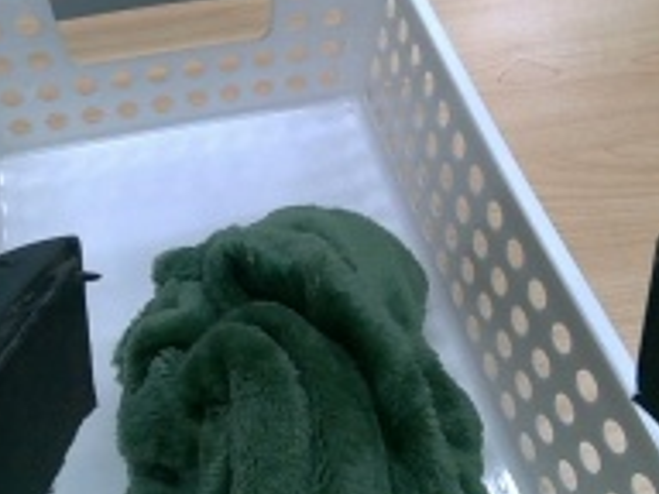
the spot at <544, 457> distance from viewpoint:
22.4 centimetres
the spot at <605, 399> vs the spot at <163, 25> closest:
the spot at <605, 399>
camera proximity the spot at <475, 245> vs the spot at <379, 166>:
the spot at <475, 245>
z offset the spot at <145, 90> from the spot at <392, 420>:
11.8 centimetres
